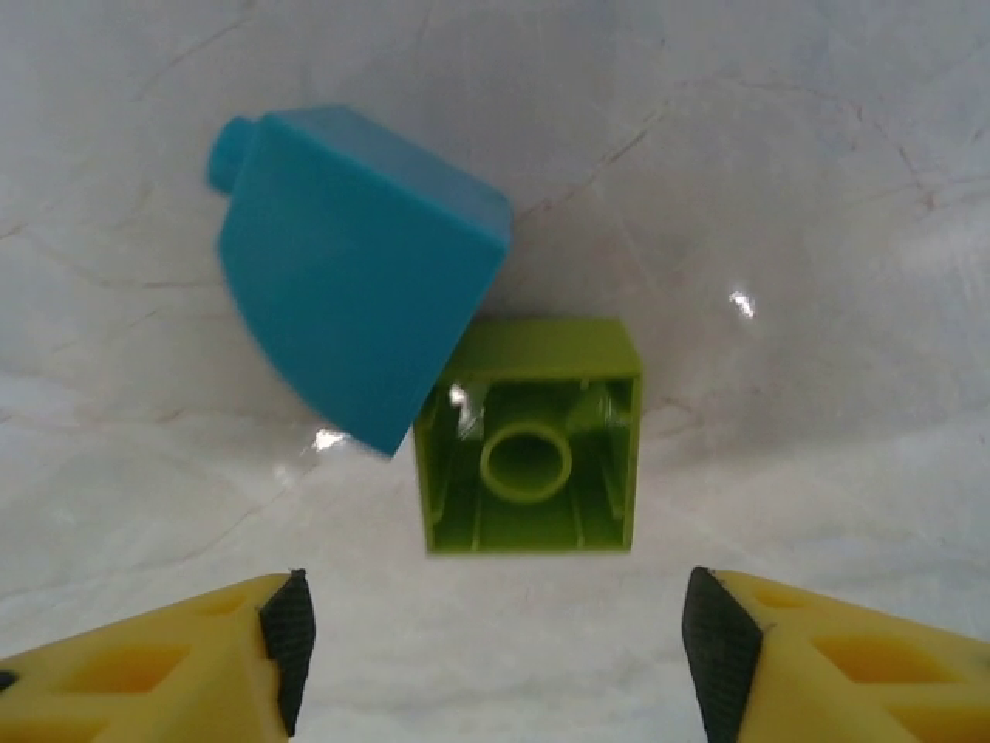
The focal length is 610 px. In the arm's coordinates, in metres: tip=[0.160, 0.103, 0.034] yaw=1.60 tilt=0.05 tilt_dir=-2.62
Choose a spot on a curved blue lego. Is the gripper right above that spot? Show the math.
Curved blue lego: at (356, 263)
Going straight down, the gripper lands at: (499, 500)
Offset right in the image ≈ -0.014 m
Offset up in the image ≈ 0.053 m
Image right, in the arm's axes = (cos(yaw), sin(yaw)) = (cos(1.60), sin(1.60)) = (-0.029, 1.000)
Image up, in the arm's axes = (-sin(yaw), cos(yaw)) = (-1.000, -0.029)
Move = offset right × image right + offset up × image up = -0.014 × (-0.029, 1.000) + 0.053 × (-1.000, -0.029) = (-0.053, -0.016) m
Goal = tip + move = (0.160, 0.103) + (-0.053, -0.016) = (0.107, 0.087) m
Length of the move = √((-0.053)² + (-0.016)²) = 0.055 m
Lined up (within 0.02 m)? 0.055 ≥ 0.02, so no
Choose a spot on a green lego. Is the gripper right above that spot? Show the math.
Green lego: at (531, 441)
Going straight down, the gripper lands at: (499, 500)
Offset right in the image ≈ 0.005 m
Offset up in the image ≈ 0.022 m
Image right, in the arm's axes = (cos(yaw), sin(yaw)) = (cos(1.60), sin(1.60)) = (-0.029, 1.000)
Image up, in the arm's axes = (-sin(yaw), cos(yaw)) = (-1.000, -0.029)
Move = offset right × image right + offset up × image up = 0.005 × (-0.029, 1.000) + 0.022 × (-1.000, -0.029) = (-0.022, 0.004) m
Goal = tip + move = (0.160, 0.103) + (-0.022, 0.004) = (0.138, 0.107) m
Length of the move = √((-0.022)² + 0.004²) = 0.022 m
Lined up (within 0.02 m)? 0.022 ≥ 0.02, so no
